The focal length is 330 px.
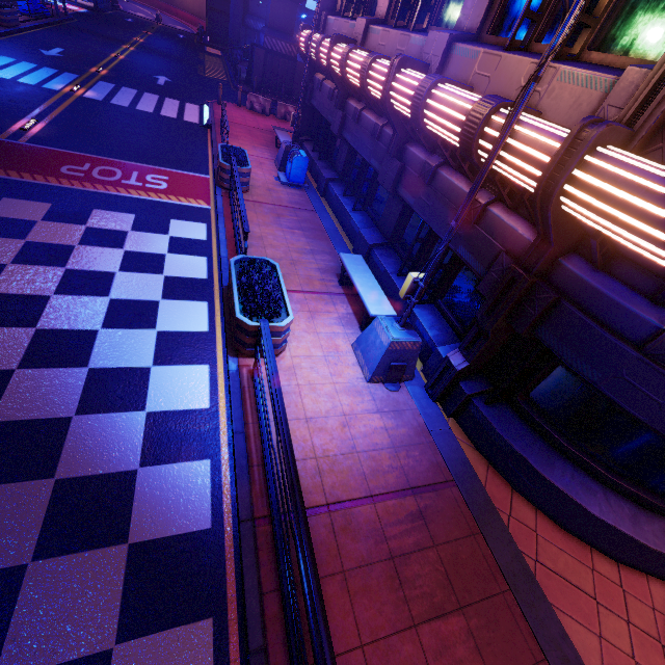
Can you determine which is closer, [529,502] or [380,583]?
[380,583]

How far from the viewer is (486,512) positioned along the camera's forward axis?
5227 mm

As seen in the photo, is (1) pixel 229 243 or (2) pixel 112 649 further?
(1) pixel 229 243

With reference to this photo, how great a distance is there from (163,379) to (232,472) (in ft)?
6.64

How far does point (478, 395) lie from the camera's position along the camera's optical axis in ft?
20.2

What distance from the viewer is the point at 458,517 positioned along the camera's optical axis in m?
5.06

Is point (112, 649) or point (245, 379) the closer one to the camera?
point (112, 649)

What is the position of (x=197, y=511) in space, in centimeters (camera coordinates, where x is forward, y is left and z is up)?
(434, 176, -234)

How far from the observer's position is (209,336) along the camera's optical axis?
21.7 ft

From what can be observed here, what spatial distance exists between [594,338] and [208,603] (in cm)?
567

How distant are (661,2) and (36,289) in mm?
10551

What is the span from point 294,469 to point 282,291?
12.9 feet

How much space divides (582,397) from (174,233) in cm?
973

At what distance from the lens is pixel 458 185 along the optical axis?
6.50 metres

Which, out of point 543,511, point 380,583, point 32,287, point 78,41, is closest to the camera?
point 380,583

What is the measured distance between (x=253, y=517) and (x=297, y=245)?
7.52 meters

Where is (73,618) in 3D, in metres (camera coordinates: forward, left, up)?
(3.36, 2.62, -2.89)

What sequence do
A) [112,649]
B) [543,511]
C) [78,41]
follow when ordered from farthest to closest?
[78,41], [543,511], [112,649]

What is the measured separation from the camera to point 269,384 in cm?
478

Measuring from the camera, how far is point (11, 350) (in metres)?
5.25

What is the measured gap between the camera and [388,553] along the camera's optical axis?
14.5 ft

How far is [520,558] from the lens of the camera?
484cm

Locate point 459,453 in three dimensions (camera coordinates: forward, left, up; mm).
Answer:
(5926, -2268, -2157)
